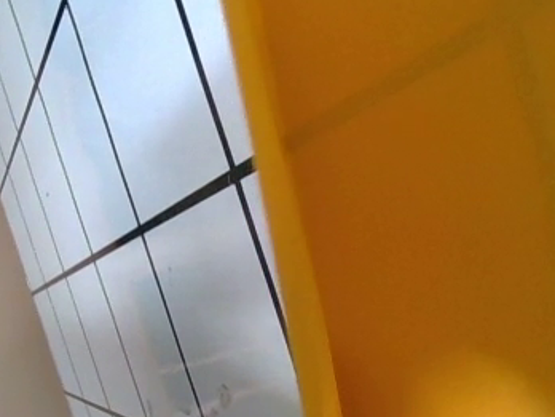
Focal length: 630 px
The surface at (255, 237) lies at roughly 0.18 meters from the camera.
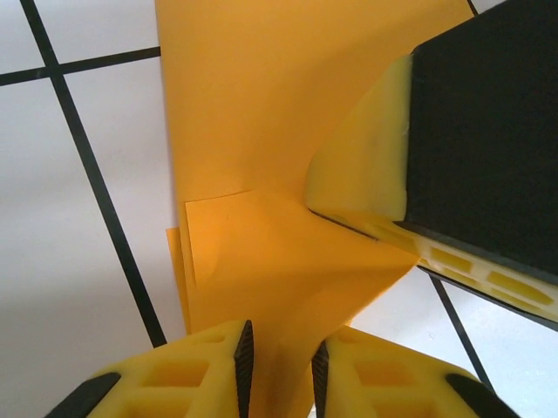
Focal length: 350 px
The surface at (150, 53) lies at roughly 0.12 meters from the camera.
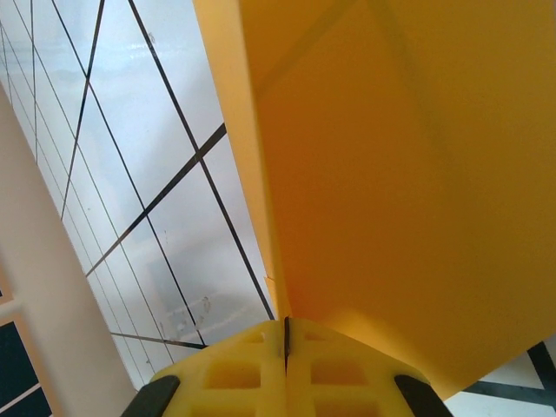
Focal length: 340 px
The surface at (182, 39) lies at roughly 0.13 meters from the camera.
